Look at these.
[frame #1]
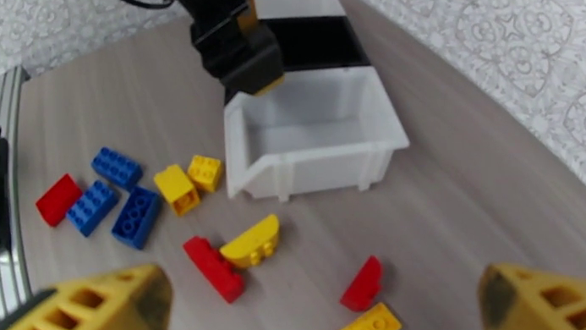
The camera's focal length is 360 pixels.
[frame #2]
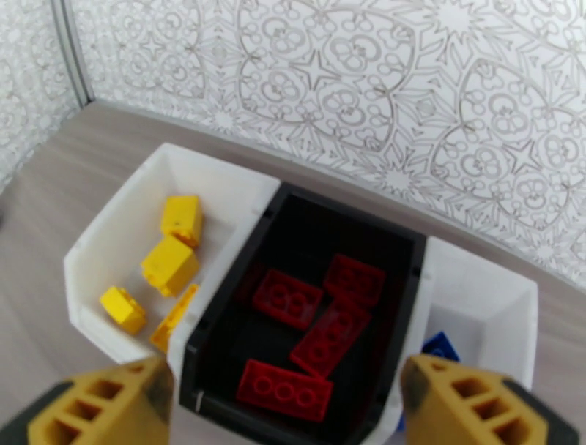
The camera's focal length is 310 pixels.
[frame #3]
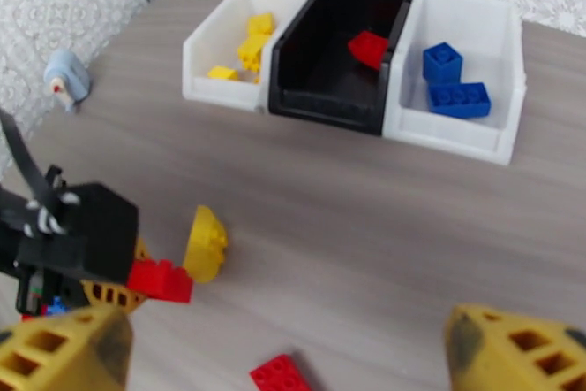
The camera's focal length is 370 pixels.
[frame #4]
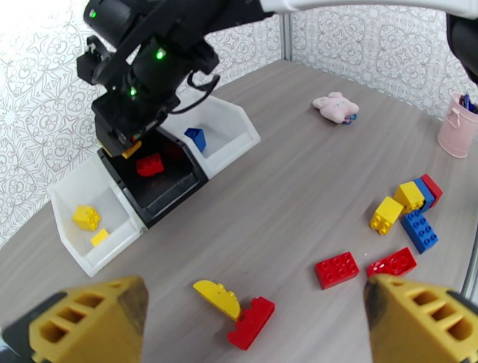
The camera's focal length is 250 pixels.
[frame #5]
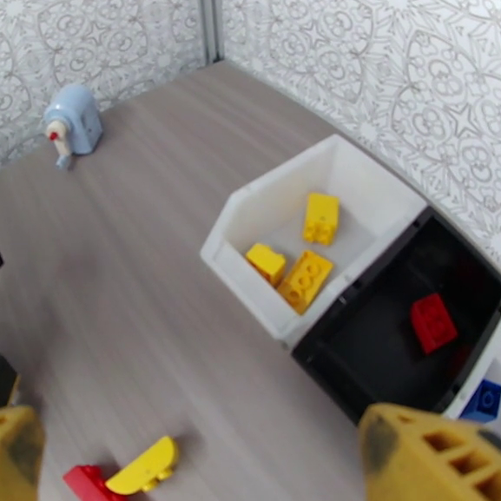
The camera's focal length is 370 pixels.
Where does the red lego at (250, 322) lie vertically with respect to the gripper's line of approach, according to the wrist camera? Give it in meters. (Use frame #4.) down: 0.159
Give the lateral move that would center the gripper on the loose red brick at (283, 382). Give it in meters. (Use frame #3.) left: 0.007
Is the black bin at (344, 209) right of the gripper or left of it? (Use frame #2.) right
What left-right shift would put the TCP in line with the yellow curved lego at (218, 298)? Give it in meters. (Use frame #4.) left: 0.038
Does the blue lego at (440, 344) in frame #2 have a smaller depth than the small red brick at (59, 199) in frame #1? Yes.
